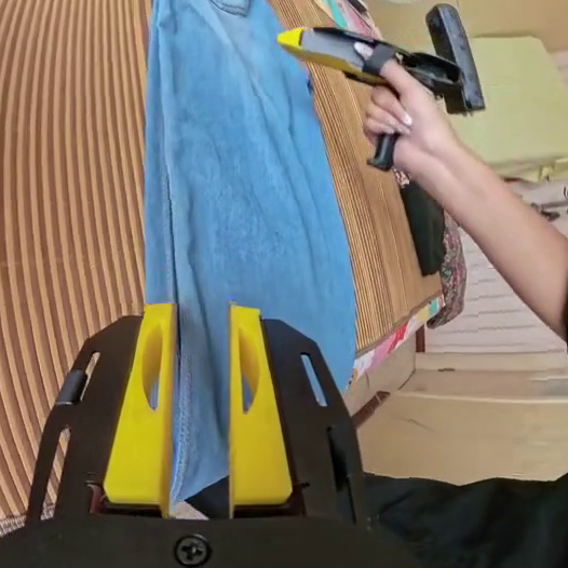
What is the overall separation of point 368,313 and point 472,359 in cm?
254.9

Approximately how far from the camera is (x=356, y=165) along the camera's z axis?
537 millimetres

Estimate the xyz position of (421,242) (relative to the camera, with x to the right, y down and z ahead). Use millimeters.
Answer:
(340, -104, 724)

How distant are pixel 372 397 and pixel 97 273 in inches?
83.61

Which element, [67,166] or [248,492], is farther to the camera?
[67,166]

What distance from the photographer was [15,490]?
107 millimetres

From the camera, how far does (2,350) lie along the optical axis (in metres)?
0.123

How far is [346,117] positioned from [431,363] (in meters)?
2.602

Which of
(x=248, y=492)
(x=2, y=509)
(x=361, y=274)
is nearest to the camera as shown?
(x=248, y=492)

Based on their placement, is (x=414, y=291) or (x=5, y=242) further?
(x=414, y=291)

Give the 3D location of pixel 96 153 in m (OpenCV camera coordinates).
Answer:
(-0.135, -0.104, 0.190)

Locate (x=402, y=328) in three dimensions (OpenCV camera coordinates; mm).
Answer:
(246, 86, 611)

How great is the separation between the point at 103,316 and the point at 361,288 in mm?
375

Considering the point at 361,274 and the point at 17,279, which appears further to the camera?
the point at 361,274

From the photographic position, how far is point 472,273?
2276mm

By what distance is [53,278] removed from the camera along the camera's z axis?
0.512 feet

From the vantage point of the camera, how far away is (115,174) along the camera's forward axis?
200mm

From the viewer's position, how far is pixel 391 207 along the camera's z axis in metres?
0.639

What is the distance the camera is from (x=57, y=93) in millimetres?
169

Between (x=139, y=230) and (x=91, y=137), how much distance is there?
0.086 m

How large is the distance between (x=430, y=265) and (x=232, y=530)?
2.630 ft

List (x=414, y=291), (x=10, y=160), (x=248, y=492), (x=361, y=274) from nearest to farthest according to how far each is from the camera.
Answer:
1. (x=248, y=492)
2. (x=10, y=160)
3. (x=361, y=274)
4. (x=414, y=291)

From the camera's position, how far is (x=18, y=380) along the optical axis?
0.127 metres
